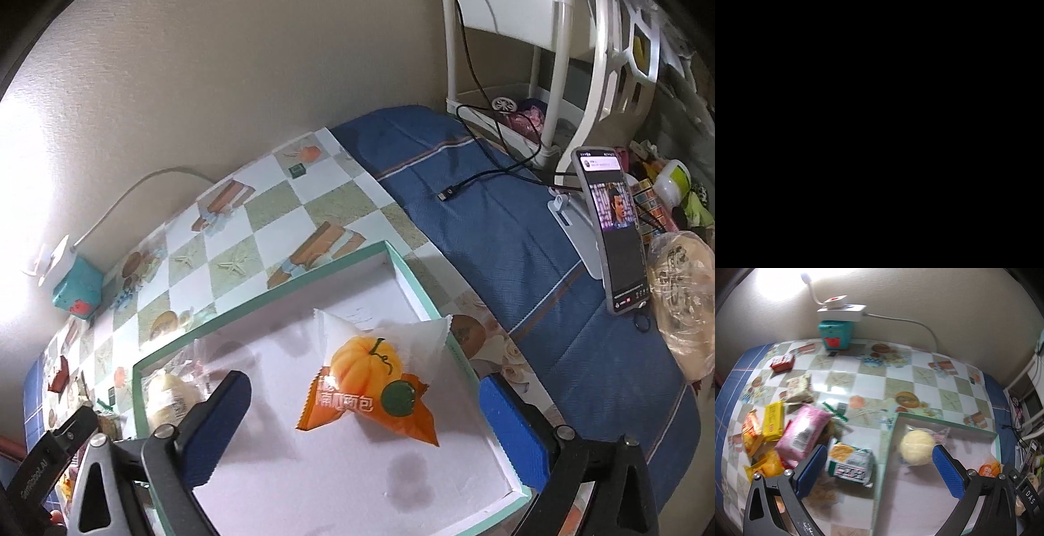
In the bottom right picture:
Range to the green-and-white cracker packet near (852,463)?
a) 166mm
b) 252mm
a)
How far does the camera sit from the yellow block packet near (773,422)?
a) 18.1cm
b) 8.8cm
a)
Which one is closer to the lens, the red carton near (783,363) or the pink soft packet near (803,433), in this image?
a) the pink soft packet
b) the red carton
a)
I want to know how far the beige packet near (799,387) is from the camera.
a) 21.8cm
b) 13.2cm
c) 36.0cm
a)
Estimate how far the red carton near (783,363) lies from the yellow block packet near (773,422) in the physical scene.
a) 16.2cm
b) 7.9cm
a)
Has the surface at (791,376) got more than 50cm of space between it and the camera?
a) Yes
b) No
b)
